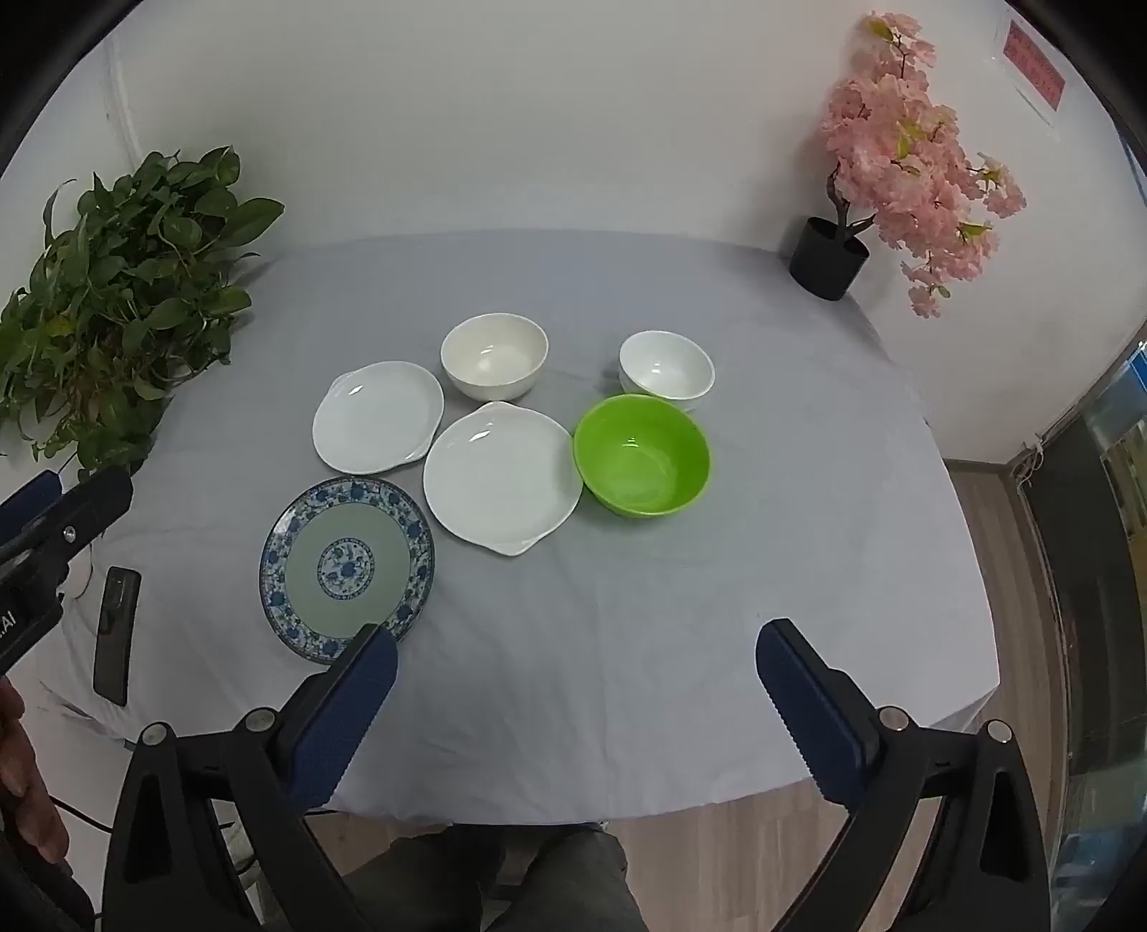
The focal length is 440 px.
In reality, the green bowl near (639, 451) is 0.13 meters wide.
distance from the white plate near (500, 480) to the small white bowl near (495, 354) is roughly 0.17 meters
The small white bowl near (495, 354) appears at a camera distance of 0.49 meters.
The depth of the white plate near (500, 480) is 0.41 meters.
